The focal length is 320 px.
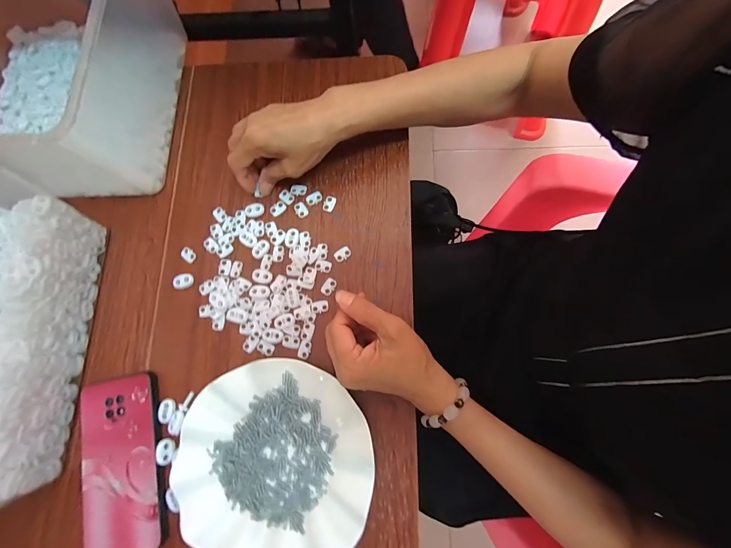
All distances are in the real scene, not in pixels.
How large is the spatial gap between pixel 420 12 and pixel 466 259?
115.1 centimetres

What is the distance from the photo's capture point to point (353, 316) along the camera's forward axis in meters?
0.28

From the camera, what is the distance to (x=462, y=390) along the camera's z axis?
290 millimetres

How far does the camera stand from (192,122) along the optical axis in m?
0.41

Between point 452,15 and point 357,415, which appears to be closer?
point 357,415

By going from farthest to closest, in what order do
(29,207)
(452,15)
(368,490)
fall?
1. (452,15)
2. (29,207)
3. (368,490)

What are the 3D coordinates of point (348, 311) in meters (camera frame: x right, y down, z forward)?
(-0.015, 0.033, 0.285)

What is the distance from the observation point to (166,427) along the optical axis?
331 mm

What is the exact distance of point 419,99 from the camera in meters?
0.34

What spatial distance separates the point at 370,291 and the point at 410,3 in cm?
123.3

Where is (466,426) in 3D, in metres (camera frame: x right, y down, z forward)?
(0.087, 0.133, 0.280)

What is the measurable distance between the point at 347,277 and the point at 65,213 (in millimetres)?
299

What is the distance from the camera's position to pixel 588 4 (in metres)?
0.63

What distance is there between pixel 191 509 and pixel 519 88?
524mm

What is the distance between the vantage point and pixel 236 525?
0.993ft

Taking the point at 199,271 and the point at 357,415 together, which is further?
the point at 199,271

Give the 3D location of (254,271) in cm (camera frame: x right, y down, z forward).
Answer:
(-12.5, -0.3, 36.4)

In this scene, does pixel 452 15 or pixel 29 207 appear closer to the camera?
pixel 29 207

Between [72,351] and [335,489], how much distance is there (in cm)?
31.1

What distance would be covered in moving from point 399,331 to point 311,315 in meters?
0.11

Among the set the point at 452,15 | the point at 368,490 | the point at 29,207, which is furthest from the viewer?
the point at 452,15

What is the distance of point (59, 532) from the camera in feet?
1.04

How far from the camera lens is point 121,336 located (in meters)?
0.36
